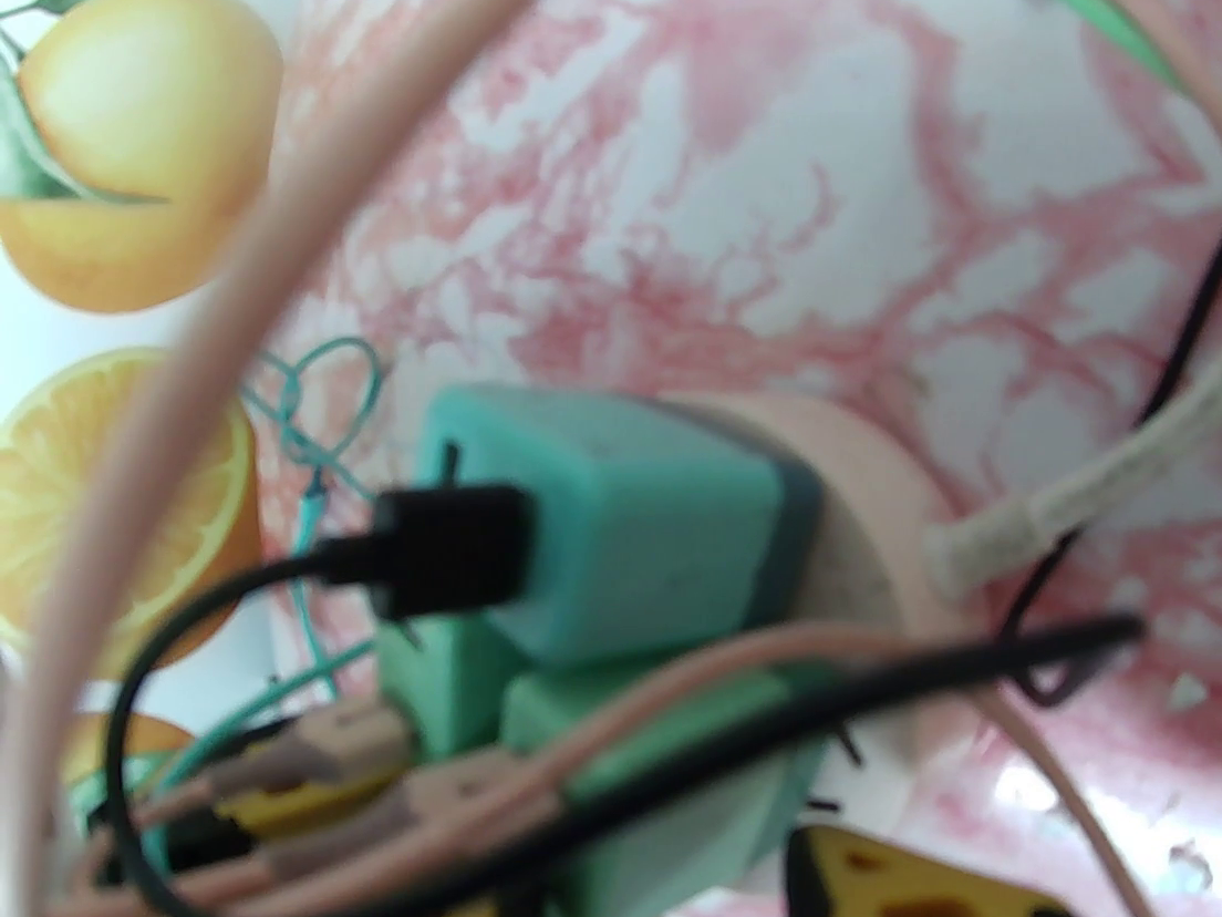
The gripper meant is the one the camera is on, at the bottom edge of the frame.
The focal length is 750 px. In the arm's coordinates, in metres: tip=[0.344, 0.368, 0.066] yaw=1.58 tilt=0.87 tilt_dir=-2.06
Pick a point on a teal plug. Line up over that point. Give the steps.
Teal plug: pixel (701, 844)
Spot straight below the gripper: (728, 844)
Error right in the image ≈ -0.005 m
Error up in the image ≈ -0.001 m
Image right, in the arm's axes = (cos(yaw), sin(yaw)) = (cos(1.58), sin(1.58)) = (-0.009, 1.000)
Image up, in the arm's axes = (-sin(yaw), cos(yaw)) = (-1.000, -0.009)
Move = error right · image right + error up · image up = -0.005 · (-0.009, 1.000) + (-0.001) · (-1.000, -0.009) = (0.001, -0.005) m
Goal = tip + move = (0.344, 0.368) + (0.001, -0.005) = (0.345, 0.363) m
Length of the move = √(0.001² + (-0.005)²) = 0.005 m
Already lined up (within 0.02 m)? 0.005 < 0.02, so yes
